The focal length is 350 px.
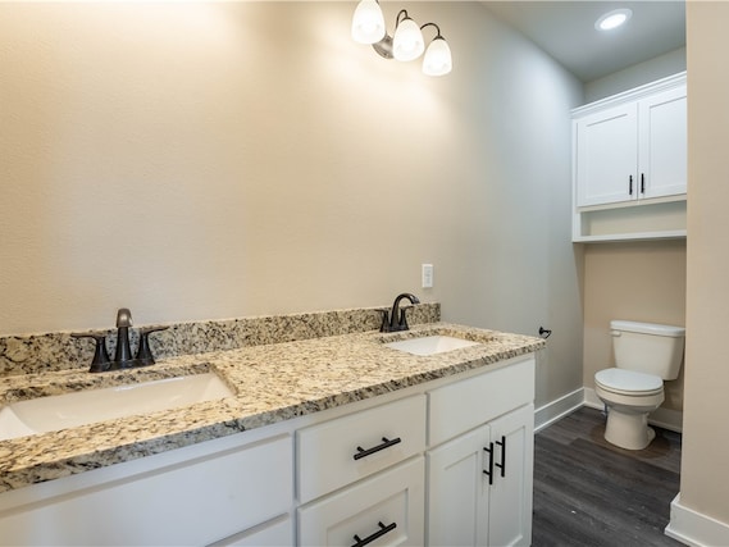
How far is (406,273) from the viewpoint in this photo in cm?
169

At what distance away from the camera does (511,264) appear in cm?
224

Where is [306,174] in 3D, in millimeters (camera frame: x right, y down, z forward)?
(-229, -387, 1344)

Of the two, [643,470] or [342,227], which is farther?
[643,470]

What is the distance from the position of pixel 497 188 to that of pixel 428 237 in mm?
697

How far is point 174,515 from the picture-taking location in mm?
593

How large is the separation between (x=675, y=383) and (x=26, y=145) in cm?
367

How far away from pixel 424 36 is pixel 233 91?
1.10m

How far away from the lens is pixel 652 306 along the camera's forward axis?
2605mm

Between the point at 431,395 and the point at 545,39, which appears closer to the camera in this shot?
the point at 431,395

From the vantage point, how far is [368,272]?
5.06 ft

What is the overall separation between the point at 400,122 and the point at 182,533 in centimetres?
166

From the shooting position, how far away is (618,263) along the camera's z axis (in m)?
2.77

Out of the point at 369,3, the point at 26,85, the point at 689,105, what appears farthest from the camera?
the point at 689,105

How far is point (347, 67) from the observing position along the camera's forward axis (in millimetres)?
1458

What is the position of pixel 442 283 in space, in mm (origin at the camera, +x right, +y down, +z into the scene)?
(407, 54, 1840)

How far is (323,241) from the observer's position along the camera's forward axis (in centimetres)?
140

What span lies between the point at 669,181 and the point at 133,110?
293cm

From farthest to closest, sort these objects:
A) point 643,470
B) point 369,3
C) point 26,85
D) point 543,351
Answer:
point 543,351 → point 643,470 → point 369,3 → point 26,85

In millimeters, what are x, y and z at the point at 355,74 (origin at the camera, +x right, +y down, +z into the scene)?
(-42, -854, 1484)

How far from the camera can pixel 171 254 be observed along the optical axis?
1055mm

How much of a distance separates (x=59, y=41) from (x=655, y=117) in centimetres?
306

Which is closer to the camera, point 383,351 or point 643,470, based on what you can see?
point 383,351
